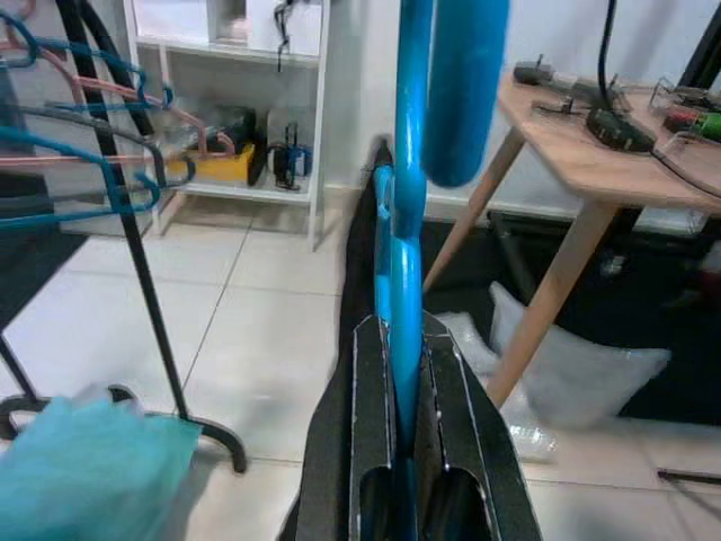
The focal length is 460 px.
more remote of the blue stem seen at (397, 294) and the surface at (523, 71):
surface at (523, 71)
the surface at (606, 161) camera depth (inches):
23.4
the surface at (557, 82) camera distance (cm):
86.5
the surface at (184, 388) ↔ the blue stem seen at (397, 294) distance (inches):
40.7
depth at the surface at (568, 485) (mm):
945
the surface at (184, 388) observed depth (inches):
39.5
